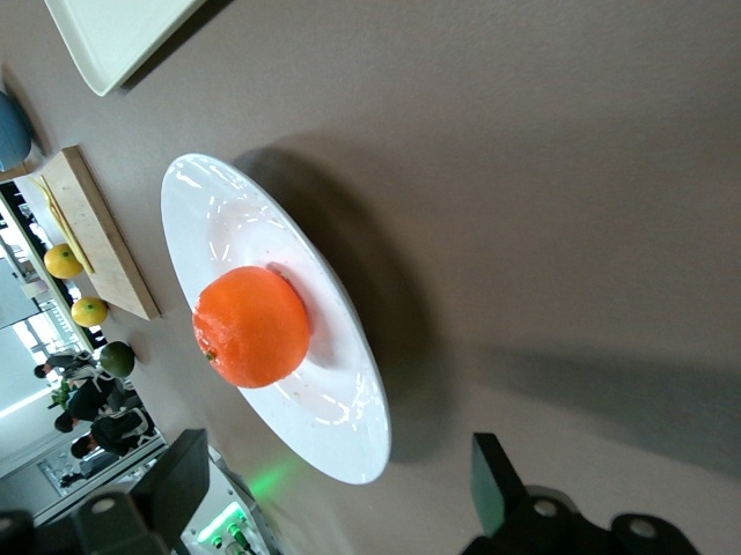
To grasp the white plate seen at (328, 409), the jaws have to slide left.
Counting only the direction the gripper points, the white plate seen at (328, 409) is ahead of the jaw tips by 14 cm.
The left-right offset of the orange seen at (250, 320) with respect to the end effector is 6 cm left.
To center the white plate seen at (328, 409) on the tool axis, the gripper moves 2 cm left and 5 cm down.
